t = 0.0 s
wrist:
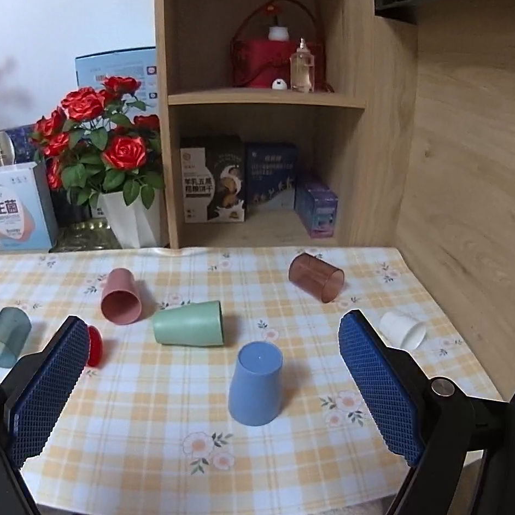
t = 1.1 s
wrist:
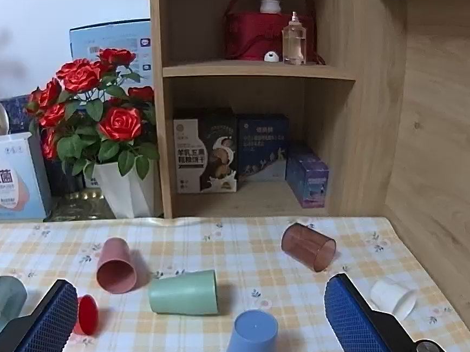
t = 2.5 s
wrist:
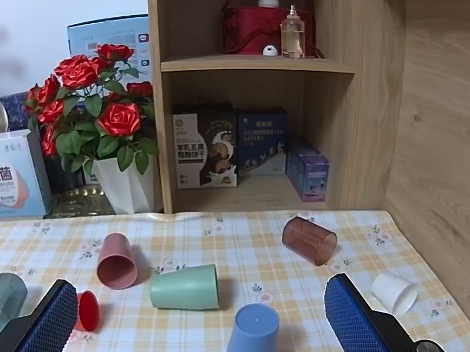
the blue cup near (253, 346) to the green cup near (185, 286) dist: 166 millimeters
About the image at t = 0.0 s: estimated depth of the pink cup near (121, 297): 586 millimeters
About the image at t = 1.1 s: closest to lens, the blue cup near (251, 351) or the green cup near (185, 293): The blue cup
